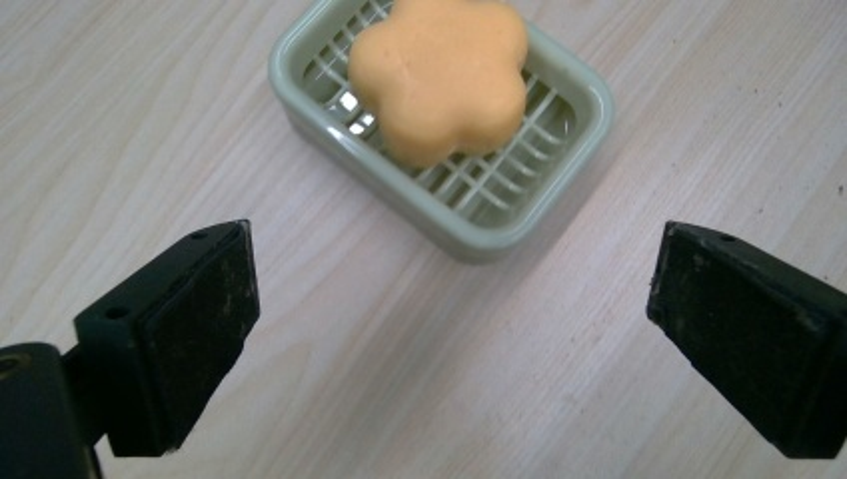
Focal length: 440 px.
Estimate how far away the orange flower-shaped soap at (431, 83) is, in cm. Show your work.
Real size: about 5.9 cm
Endpoints: (352, 83), (524, 83)
Apparent size = 524 - 352 = 172 px
Depth = focal length * real size / apparent size = 440 * 5.9 / 172 = 15.1 cm
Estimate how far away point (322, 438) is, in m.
0.173
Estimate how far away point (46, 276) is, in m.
0.182
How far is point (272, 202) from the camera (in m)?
0.188
